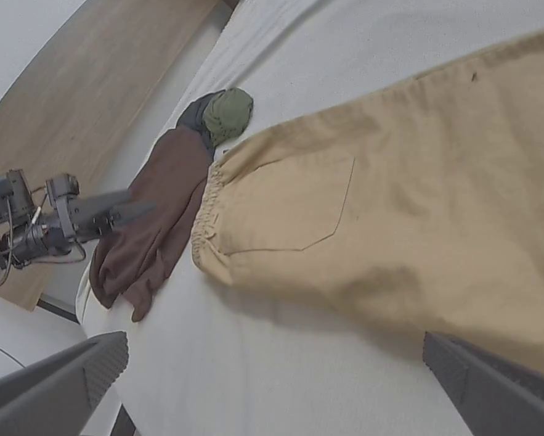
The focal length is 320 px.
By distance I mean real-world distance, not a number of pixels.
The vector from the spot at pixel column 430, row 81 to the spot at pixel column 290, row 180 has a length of 17.0 cm.
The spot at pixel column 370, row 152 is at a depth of 28.2 cm.
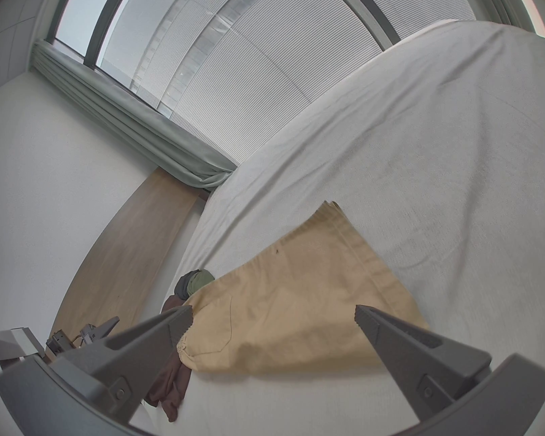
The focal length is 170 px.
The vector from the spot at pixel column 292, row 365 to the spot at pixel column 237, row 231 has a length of 43.9 cm.
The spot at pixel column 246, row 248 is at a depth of 45.5 cm.
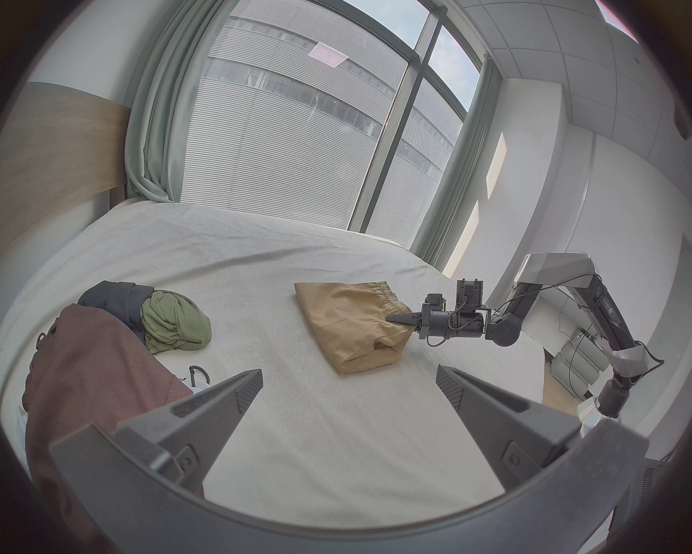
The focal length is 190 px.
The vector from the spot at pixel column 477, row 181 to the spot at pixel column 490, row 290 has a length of 120.0 cm.
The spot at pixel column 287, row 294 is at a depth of 44.5 cm.
